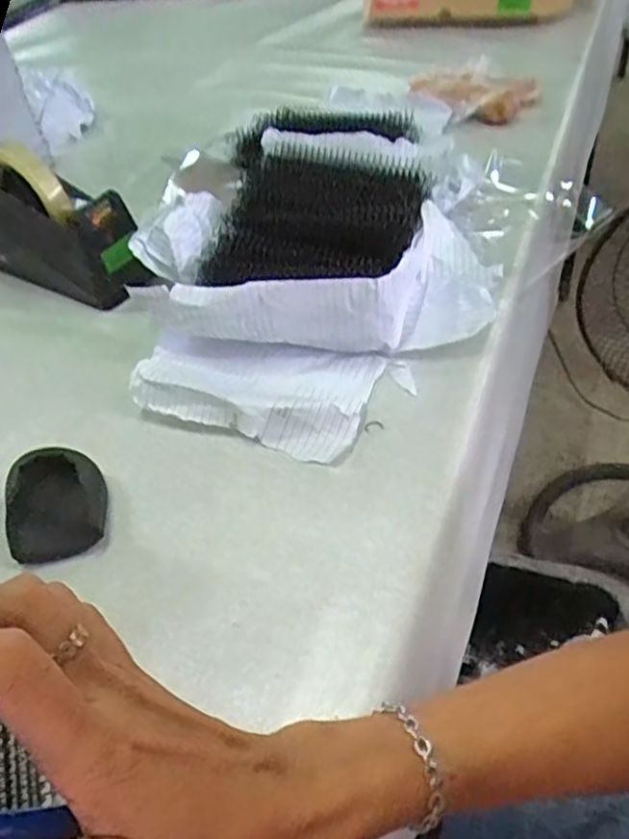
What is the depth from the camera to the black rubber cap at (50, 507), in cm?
46.3
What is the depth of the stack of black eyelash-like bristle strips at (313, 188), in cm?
67.1
